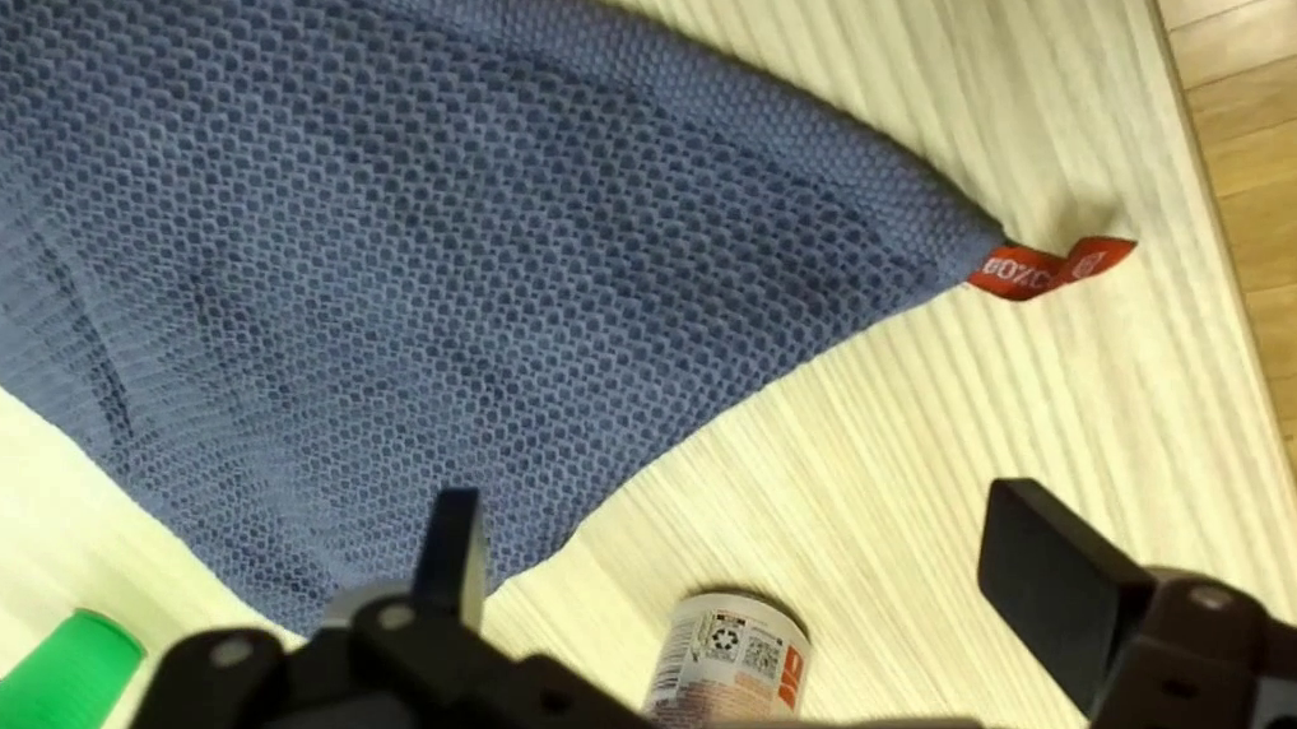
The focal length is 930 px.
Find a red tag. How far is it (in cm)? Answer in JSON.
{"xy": [1054, 269], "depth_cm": 22.9}
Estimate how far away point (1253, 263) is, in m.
0.930
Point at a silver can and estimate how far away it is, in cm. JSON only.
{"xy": [728, 656], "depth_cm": 33.9}
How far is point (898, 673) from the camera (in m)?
0.365
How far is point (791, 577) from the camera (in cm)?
35.0
